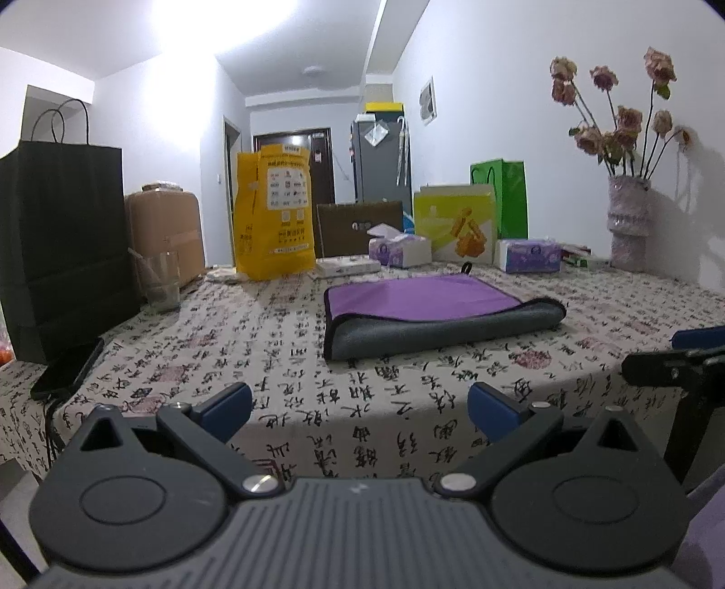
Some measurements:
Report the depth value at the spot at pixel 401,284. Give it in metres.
I'd say 0.608 m.
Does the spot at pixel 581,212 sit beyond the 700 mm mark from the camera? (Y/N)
Y
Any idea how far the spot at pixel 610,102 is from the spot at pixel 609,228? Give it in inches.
It's about 12.8 in.
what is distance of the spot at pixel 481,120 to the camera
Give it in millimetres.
1587 mm.
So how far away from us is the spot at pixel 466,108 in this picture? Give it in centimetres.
Roughly 173.8 cm.
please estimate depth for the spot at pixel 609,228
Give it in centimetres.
67.8 cm or so.
